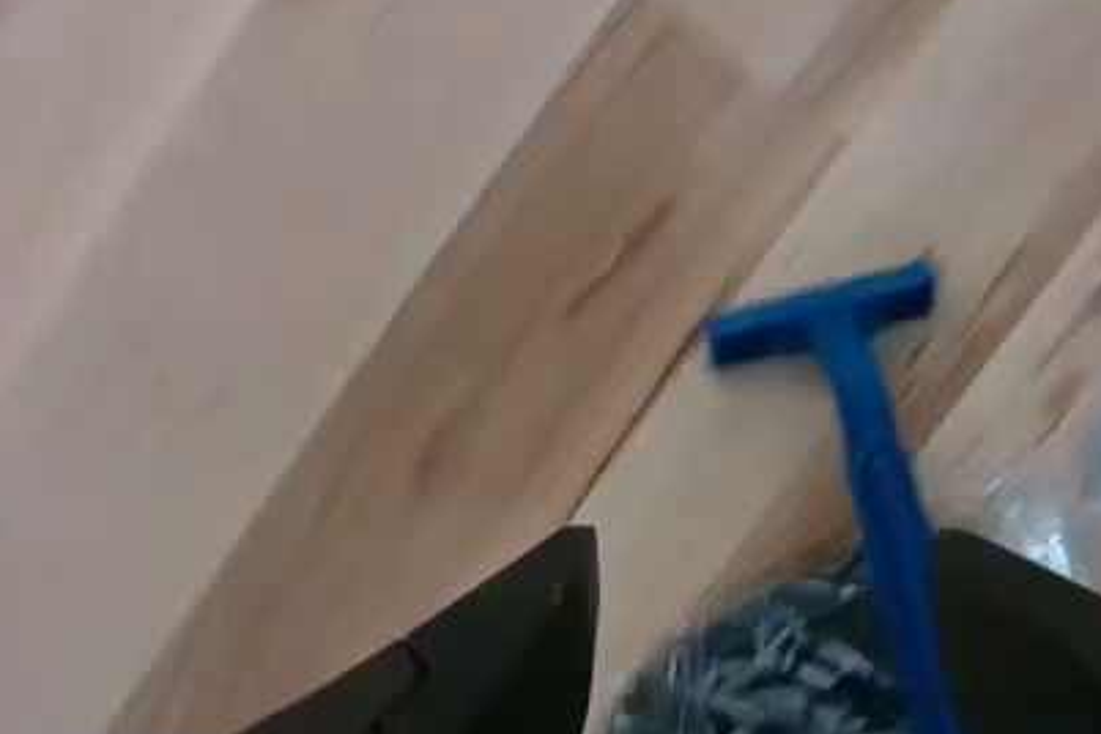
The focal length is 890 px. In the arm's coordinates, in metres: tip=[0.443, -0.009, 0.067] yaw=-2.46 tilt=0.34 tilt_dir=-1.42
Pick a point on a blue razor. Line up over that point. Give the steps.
Blue razor: pixel (855, 447)
Going straight down, the gripper lands at: (692, 519)
Error right in the picture ~ 0.022 m
Error up in the picture ~ 0.014 m
Picture right, in the arm's axes = (cos(yaw), sin(yaw)) = (cos(-2.46), sin(-2.46)) = (-0.777, -0.630)
Picture up, in the arm's axes = (-sin(yaw), cos(yaw)) = (0.630, -0.777)
Move = error right * picture right + error up * picture up = 0.022 * (-0.777, -0.630) + 0.014 * (0.630, -0.777) = (-0.008, -0.025) m
Goal = tip + move = (0.443, -0.009) + (-0.008, -0.025) = (0.435, -0.034) m
Length of the move = sqrt((-0.008)**2 + (-0.025)**2) = 0.026 m
Lined up before the move (within 0.02 m)? 0.026 >= 0.02, so no
